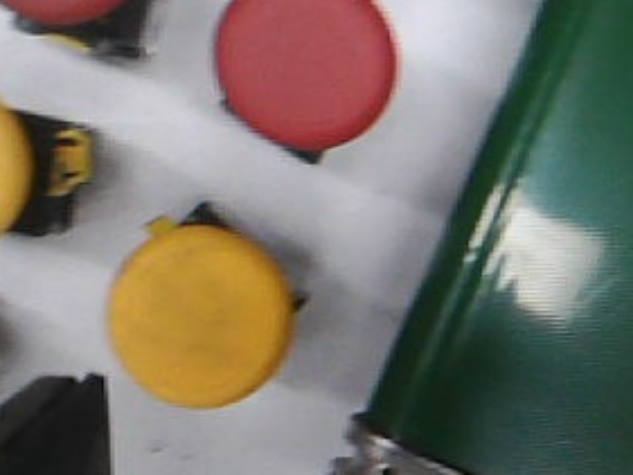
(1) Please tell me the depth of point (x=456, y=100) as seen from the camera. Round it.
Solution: Approximately 30 cm.
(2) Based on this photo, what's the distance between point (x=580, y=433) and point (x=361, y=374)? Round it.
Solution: Roughly 8 cm.
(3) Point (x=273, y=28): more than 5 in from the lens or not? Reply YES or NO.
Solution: YES
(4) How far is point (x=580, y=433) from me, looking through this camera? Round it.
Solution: Its depth is about 24 cm.
